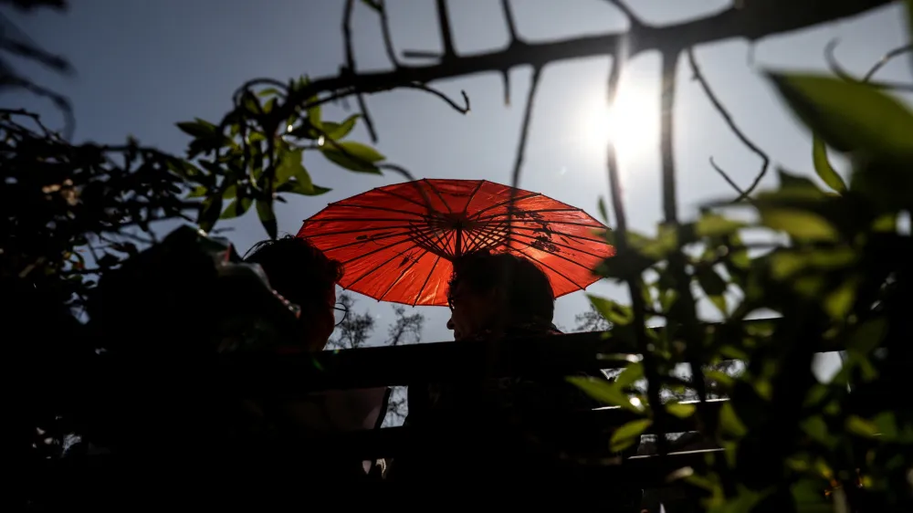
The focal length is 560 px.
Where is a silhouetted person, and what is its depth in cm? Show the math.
Position in the image: (503, 411)
Opposite edges: (485, 252), (516, 507)
Size in the image = √((516 - 485)² + (507 - 252)²) = 257 px
Physical size ≈ 70.8 cm
Depth = focal length × physical size / size in the image = 560 × 70.8 / 257 = 154.3 cm
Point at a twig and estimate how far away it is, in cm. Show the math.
Position in the image: (635, 279)
Opposite edges: (613, 49), (661, 455)
Size in the image = √((661 - 613)² + (455 - 49)²) = 409 px
Physical size ≈ 64.6 cm
Depth = focal length × physical size / size in the image = 560 × 64.6 / 409 = 88.4 cm
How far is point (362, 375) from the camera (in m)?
1.424
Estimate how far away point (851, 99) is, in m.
0.615
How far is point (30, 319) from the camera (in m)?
1.245
